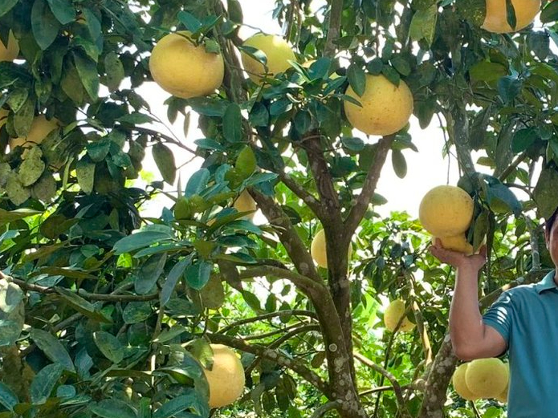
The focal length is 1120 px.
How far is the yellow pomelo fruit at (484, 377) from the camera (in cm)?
315.6
